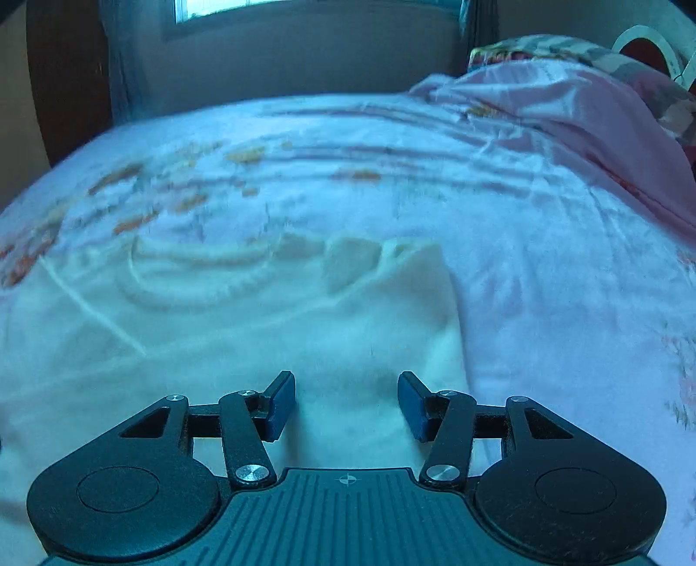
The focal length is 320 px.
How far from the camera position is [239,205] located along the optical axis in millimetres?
316

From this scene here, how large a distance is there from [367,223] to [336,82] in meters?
1.517

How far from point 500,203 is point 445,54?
1539 mm

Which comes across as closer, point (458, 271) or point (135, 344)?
point (135, 344)

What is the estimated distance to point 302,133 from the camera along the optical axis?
0.507 m

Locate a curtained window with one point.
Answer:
[232, 6]

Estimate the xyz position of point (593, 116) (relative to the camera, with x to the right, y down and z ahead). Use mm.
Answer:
(424, -318, 372)

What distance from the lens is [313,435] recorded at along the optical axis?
0.146m

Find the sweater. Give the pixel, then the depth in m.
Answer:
(244, 330), 0.195 m

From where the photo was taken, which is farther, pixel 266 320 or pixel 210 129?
pixel 210 129

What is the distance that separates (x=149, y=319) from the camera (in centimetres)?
20.1

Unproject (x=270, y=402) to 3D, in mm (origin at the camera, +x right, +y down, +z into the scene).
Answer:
(-25, 34, 101)

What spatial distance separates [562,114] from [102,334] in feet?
2.286

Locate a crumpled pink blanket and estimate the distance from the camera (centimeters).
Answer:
(565,130), 42.3 centimeters

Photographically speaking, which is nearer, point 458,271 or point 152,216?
point 458,271

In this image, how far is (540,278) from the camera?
8.89 inches

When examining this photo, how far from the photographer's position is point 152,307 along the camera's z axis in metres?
0.209

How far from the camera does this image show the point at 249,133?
536mm

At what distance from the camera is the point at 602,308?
0.203 meters

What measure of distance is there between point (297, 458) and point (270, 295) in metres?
0.114
